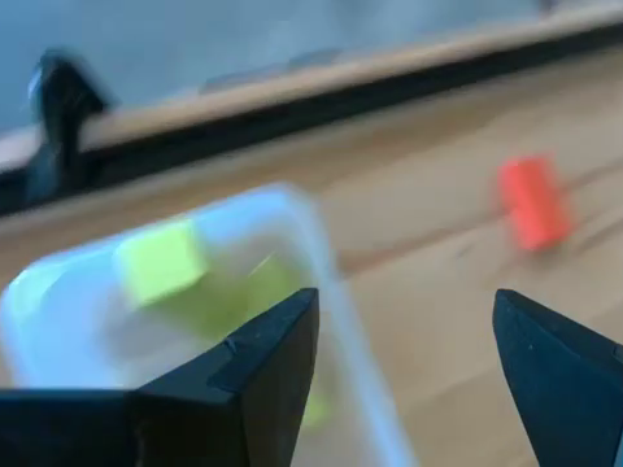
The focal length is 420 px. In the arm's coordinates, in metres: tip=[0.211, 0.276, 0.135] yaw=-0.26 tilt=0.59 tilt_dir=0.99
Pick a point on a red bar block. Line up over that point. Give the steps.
Red bar block: at (532, 199)
Spot straight below the gripper: (341, 319)
Error right in the image ~ 0.129 m
Error up in the image ~ 0.080 m
Image right, in the arm's axes = (cos(yaw), sin(yaw)) = (cos(-0.26), sin(-0.26)) = (0.966, -0.257)
Image up, in the arm's axes = (-sin(yaw), cos(yaw)) = (0.257, 0.966)
Move = error right * image right + error up * image up = 0.129 * (0.966, -0.257) + 0.080 * (0.257, 0.966) = (0.145, 0.044) m
New position = tip + move = (0.211, 0.276) + (0.145, 0.044) = (0.356, 0.320) m
Length of the move = sqrt(0.145**2 + 0.044**2) = 0.152 m
Lined up before moving (within 0.02 m)? 0.152 >= 0.02, so no
